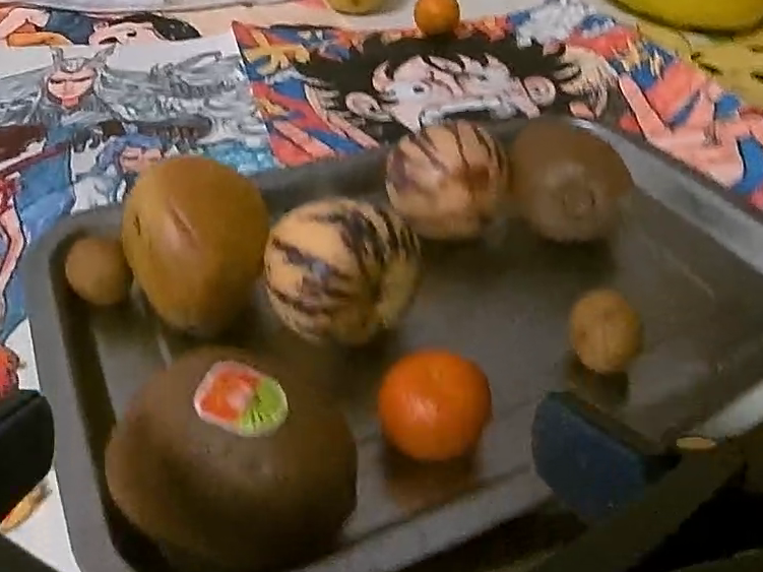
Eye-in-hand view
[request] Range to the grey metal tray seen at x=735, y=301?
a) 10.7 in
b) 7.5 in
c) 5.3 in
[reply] a
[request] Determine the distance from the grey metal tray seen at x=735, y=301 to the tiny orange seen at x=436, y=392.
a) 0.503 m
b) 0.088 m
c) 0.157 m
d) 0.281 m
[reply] c
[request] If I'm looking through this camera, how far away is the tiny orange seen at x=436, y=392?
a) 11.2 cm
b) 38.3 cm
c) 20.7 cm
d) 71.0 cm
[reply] c
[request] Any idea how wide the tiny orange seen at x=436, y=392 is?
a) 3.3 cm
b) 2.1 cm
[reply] a
